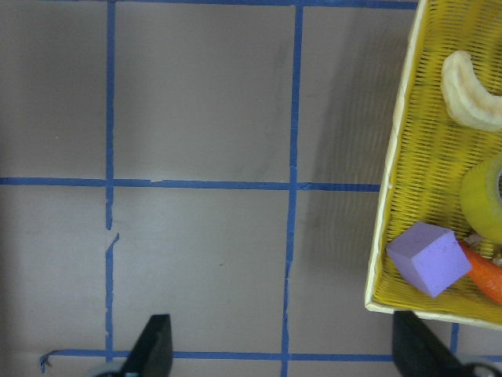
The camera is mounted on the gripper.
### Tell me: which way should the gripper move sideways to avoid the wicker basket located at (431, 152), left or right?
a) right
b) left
b

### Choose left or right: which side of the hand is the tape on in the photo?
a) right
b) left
a

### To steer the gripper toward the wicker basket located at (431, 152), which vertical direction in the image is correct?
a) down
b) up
b

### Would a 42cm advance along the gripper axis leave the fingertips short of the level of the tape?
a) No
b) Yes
a

